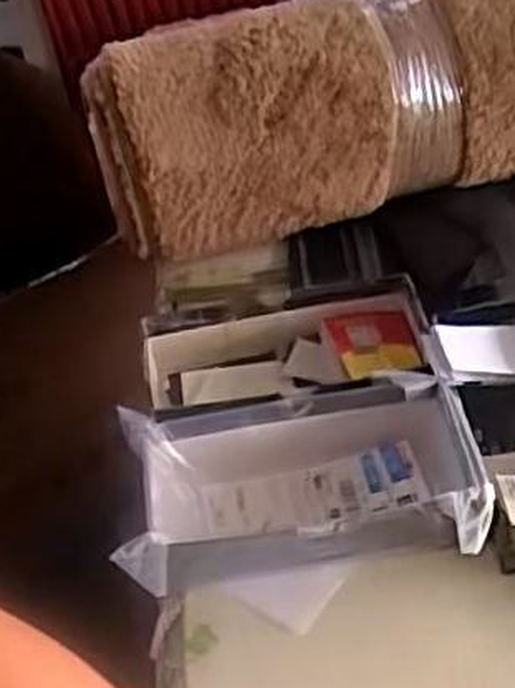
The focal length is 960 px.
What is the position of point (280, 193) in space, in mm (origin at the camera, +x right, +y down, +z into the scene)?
(21, -128, 860)

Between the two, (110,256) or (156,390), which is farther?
(110,256)

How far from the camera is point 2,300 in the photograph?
1.40 m

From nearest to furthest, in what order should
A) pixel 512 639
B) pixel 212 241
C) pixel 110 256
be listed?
pixel 512 639 < pixel 212 241 < pixel 110 256

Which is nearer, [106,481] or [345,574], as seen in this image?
[345,574]

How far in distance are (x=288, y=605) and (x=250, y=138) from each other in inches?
15.48

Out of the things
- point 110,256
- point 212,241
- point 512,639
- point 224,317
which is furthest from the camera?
point 110,256

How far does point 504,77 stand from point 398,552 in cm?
44.6

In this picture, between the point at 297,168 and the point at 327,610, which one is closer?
the point at 327,610

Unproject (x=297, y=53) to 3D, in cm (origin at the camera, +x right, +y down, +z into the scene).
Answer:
(3.4, -23.7, 84.0)

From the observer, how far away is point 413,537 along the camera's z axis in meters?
0.63

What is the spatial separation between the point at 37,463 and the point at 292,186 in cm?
75.4

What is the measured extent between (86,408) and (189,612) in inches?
30.71

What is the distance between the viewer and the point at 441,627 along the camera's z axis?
0.62 metres

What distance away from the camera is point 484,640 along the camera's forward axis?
60.4 centimetres

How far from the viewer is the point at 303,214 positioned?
890 mm

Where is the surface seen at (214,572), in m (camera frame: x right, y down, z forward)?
(-0.030, 0.157, 0.644)

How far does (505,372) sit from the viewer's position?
70.5 centimetres

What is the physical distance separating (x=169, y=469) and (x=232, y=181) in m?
0.27

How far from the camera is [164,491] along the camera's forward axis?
68.9 centimetres

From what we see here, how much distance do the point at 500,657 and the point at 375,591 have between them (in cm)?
9.5

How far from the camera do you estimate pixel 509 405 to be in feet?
2.41

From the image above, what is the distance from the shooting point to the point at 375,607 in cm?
63.1
